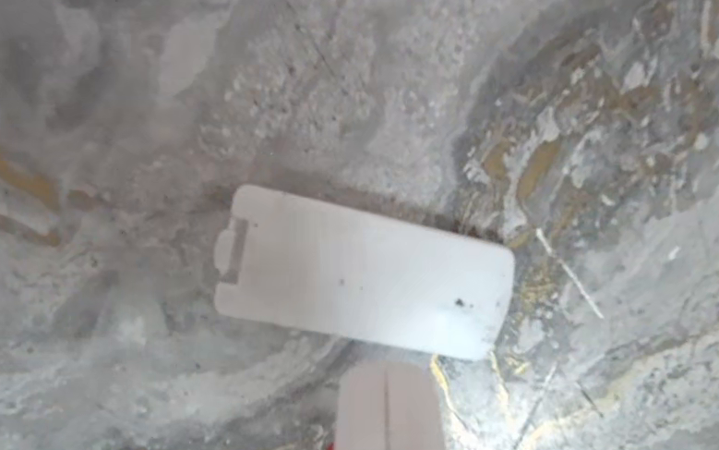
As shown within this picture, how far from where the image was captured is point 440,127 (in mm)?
129

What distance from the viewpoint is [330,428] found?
0.141m

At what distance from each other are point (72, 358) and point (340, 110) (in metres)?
0.075

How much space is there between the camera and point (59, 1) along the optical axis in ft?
0.394

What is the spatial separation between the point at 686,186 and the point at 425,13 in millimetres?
67

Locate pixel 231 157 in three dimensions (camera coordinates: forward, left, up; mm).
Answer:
(128, 26, 12)

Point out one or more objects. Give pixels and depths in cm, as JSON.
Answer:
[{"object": "small white battery cover", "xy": [364, 272], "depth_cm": 12.6}]

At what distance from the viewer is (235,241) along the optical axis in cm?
12.0

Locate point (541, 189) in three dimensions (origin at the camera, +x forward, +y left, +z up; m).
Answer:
(0.133, -0.039, 0.007)

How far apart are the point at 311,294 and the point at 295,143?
2.9cm

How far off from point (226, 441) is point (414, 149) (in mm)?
74

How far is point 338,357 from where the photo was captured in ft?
0.451

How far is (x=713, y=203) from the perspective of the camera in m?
0.136

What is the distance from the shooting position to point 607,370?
0.467 feet

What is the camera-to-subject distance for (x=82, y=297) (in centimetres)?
13.1
